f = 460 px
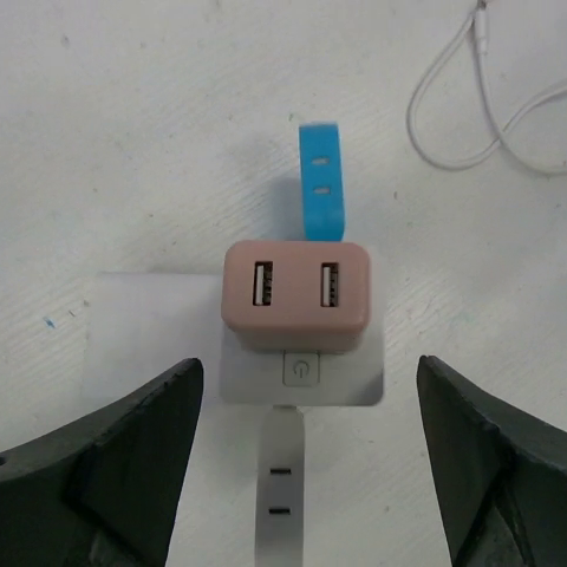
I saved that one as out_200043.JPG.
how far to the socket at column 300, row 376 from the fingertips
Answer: 0.6 inches
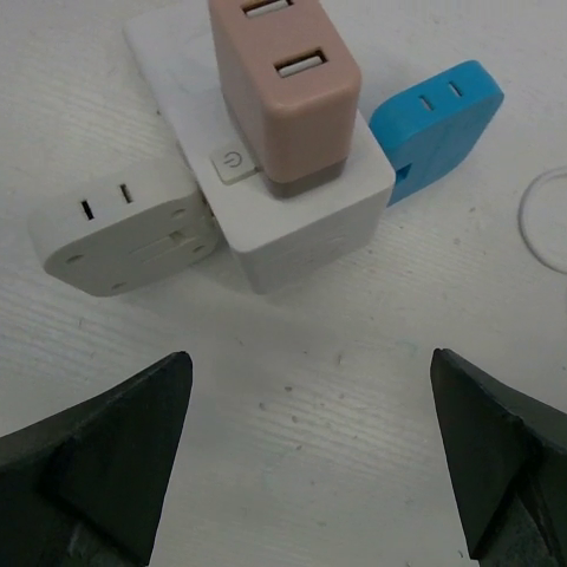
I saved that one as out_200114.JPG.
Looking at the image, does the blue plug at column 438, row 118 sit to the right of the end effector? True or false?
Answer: true
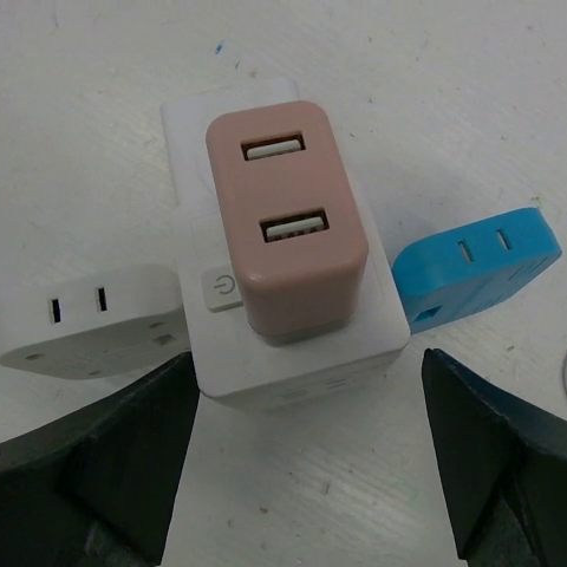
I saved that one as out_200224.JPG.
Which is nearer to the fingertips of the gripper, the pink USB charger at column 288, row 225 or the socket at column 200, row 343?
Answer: the socket
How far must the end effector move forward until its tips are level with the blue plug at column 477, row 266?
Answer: 0.5 inches
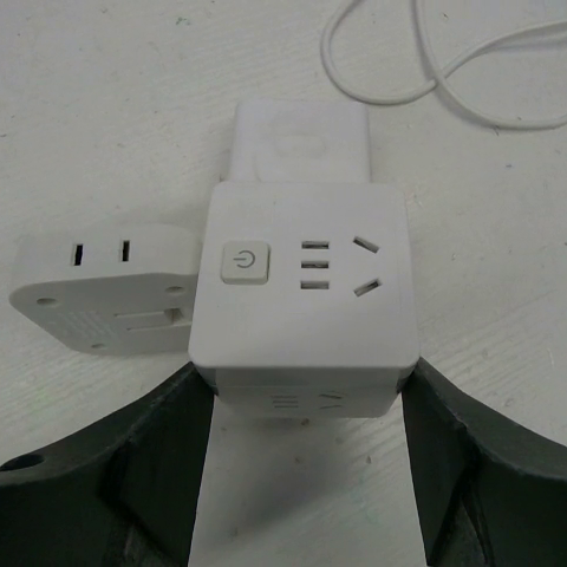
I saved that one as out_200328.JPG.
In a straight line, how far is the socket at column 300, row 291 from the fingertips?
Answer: 1.4 inches
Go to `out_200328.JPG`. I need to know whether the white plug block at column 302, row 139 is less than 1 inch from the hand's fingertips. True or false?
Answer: false
